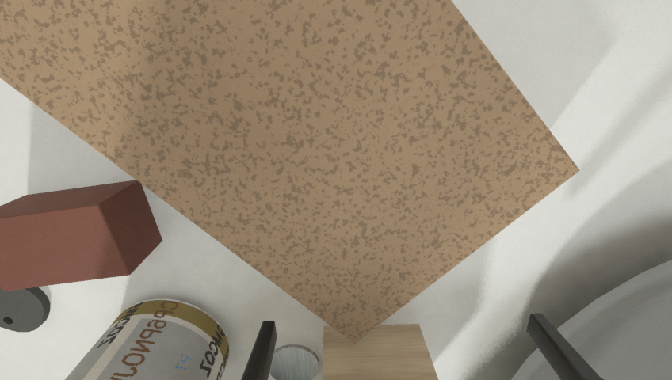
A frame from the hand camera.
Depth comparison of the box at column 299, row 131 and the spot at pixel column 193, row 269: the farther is the spot at pixel column 193, row 269.
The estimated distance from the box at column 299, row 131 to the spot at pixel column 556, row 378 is 17.9cm.
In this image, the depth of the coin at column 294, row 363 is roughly 15.6cm.
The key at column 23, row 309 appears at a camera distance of 13.9cm.
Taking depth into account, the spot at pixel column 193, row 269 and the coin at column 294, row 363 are 6.8cm apart.
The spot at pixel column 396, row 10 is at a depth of 8.2cm.
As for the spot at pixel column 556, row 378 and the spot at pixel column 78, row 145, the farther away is the spot at pixel column 556, row 378.
